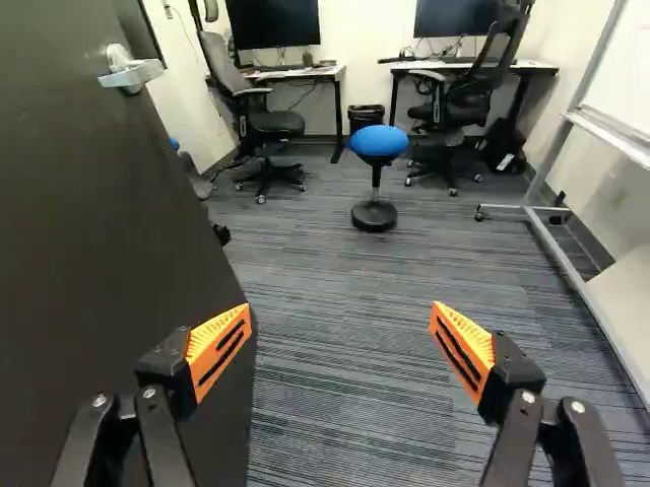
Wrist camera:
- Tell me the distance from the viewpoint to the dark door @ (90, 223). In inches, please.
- Its depth is about 13.1 inches.
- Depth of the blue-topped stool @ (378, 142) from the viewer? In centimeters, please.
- Around 126.6 centimeters.
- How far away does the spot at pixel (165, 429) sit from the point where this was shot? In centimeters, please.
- 9.0 centimeters or so.
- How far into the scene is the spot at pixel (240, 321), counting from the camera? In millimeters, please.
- The camera is 179 millimeters from the spot at pixel (240, 321).
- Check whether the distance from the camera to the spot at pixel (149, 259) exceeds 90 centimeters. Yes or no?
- no
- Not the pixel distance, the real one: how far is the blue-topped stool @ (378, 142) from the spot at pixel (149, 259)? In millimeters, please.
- Roughly 1167 millimeters in a straight line.
